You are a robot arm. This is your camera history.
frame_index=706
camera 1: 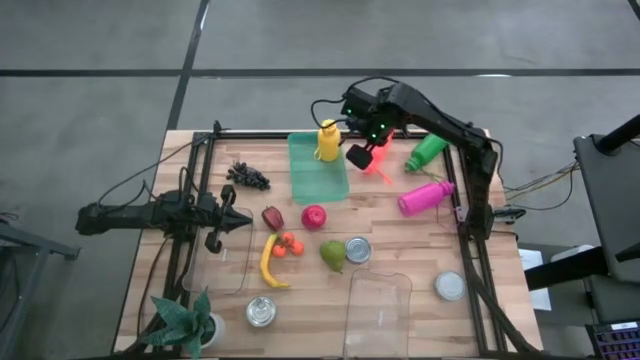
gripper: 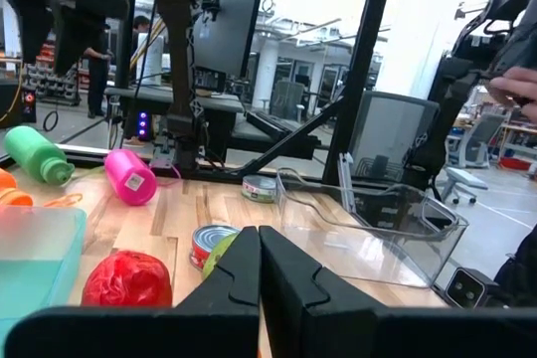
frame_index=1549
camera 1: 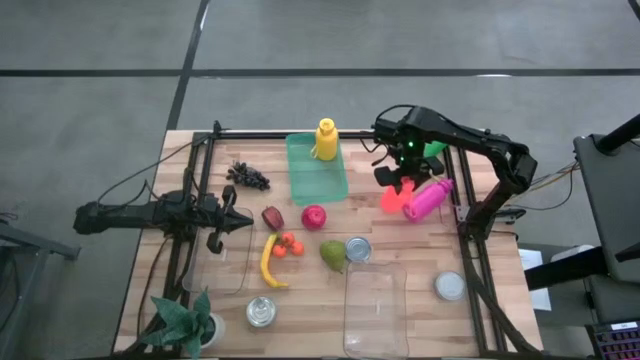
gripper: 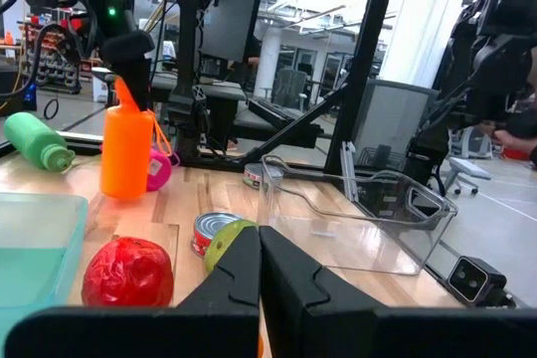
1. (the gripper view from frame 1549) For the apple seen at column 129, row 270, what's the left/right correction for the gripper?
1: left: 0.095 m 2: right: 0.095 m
1
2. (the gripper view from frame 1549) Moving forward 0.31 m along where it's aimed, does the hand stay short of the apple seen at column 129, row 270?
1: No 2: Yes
1
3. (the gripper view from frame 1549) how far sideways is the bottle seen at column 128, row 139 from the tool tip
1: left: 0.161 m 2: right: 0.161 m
1
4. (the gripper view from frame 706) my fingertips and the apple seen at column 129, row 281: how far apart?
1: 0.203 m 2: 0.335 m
1
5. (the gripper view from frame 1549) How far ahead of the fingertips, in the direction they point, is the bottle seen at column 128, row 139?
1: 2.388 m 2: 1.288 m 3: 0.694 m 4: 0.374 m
4
